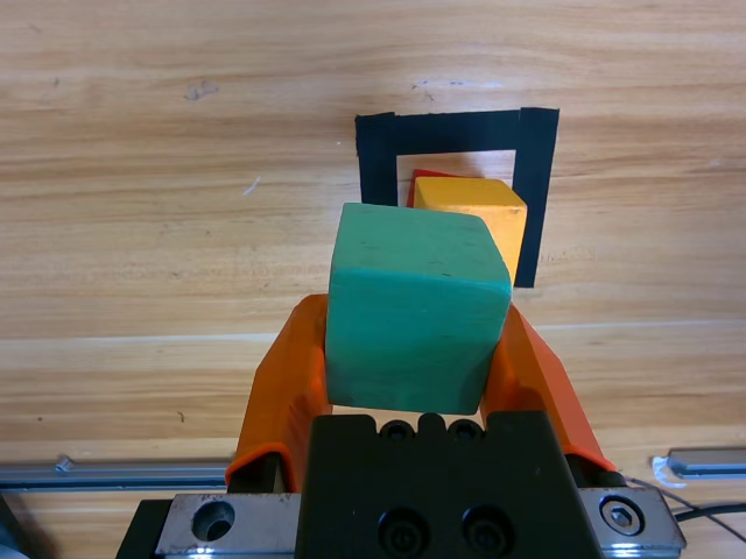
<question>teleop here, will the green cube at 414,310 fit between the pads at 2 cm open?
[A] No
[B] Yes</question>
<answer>[A] No</answer>
